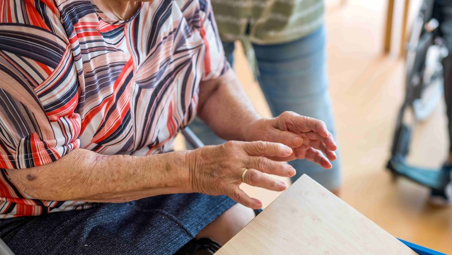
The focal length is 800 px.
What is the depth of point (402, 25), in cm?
294.9
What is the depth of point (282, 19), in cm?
179.8
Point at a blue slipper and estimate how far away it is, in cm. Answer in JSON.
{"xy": [441, 193], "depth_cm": 219.6}
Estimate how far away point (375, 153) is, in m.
2.443
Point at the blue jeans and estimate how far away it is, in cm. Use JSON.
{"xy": [292, 92], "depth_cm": 189.9}
